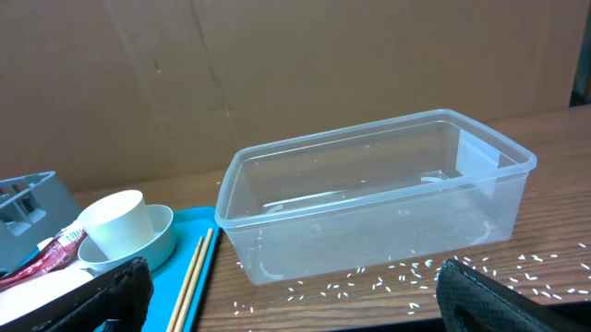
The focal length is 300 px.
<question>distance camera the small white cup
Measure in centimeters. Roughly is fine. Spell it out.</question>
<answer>Thirty-five centimetres</answer>
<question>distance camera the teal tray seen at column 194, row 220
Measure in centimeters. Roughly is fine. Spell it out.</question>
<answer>Forty-eight centimetres</answer>
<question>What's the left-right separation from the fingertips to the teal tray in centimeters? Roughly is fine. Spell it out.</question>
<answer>Sixteen centimetres to the left</answer>
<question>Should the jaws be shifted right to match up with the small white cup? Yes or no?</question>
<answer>No</answer>
